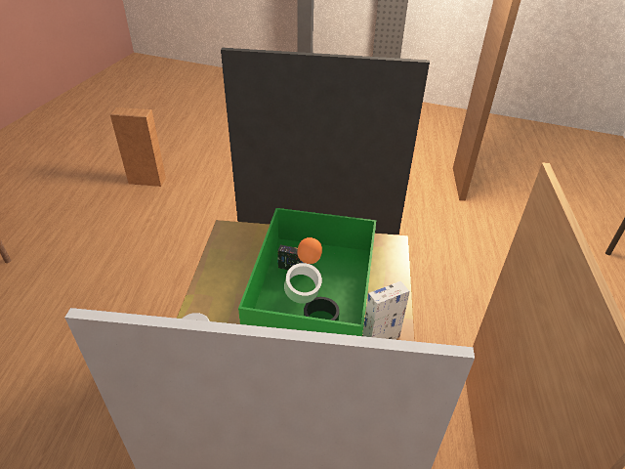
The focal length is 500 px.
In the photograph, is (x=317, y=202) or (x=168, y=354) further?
(x=317, y=202)

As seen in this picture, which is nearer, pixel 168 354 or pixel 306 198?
pixel 168 354

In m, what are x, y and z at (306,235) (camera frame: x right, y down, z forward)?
(-0.020, 0.005, 1.528)

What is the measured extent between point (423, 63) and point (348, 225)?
1.794 ft

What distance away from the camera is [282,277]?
1.430 meters

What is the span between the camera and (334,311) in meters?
1.303

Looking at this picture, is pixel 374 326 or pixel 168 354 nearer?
pixel 168 354

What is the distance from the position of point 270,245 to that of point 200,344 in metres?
0.665

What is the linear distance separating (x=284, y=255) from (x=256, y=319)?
0.266 metres

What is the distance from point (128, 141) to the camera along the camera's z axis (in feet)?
9.048

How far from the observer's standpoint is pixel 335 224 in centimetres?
147.8

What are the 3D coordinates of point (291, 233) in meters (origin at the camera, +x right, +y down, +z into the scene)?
(-0.065, -0.005, 1.531)

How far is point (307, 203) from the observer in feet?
6.250

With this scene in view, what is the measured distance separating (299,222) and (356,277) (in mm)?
242

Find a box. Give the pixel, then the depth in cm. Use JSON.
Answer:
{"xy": [386, 312], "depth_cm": 117.3}

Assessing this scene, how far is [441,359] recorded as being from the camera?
2.503 ft

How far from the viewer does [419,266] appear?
247.8 centimetres

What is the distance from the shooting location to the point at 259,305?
53.04 inches
